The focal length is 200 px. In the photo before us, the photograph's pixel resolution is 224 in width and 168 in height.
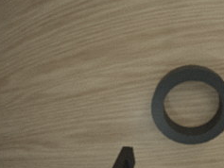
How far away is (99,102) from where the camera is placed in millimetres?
292

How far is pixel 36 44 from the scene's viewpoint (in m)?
0.299

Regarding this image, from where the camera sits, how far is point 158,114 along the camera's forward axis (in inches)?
9.61

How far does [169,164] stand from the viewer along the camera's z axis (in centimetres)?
29.0

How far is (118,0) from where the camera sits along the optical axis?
0.243m

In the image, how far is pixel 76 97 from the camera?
302 mm

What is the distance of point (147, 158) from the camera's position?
0.298 meters
